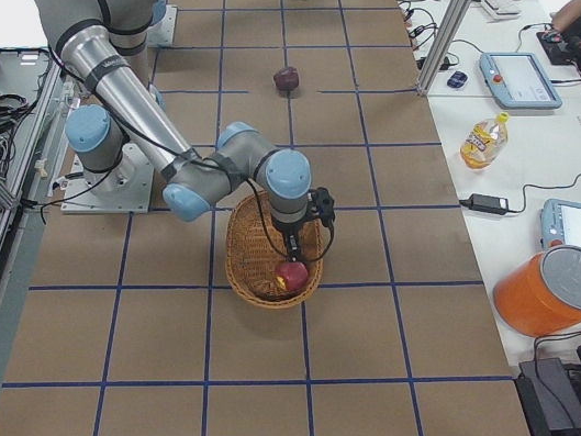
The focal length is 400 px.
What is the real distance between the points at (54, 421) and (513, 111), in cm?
171.6
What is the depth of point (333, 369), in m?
0.957
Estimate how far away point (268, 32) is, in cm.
158.4
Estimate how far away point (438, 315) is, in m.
1.019
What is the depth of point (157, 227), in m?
1.153
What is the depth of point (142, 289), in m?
1.059
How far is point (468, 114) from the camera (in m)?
1.462
